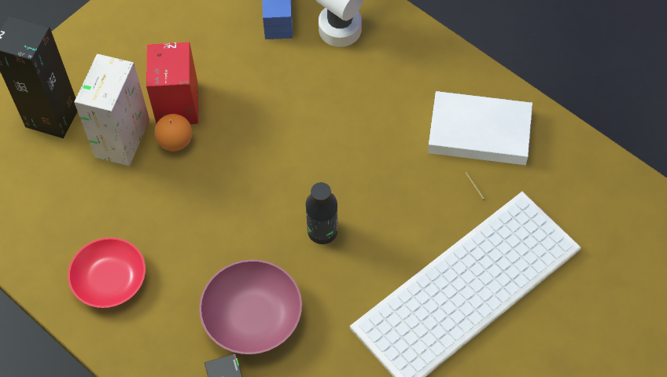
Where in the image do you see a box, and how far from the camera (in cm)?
(172,81), 186.2 cm

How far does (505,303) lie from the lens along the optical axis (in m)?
1.783

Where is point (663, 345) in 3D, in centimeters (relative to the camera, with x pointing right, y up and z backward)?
(49.1, -23.5, -176.2)

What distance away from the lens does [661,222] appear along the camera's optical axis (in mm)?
1862

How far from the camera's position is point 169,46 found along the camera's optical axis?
189.4cm

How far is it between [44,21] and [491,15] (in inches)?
42.05

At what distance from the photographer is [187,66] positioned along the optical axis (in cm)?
187.5

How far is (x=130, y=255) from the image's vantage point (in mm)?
1832

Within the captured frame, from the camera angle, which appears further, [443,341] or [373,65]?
[373,65]

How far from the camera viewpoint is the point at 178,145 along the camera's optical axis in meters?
1.904

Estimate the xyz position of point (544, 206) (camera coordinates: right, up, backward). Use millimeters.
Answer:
(335, -29, -1878)

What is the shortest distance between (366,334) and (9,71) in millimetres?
675

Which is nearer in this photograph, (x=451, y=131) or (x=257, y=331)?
(x=257, y=331)

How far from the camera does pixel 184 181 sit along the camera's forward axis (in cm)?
190.9

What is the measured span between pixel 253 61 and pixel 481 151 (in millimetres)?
424

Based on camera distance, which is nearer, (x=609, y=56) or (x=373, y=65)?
(x=373, y=65)

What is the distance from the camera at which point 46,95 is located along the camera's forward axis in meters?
1.839

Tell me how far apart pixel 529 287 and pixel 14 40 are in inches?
33.86
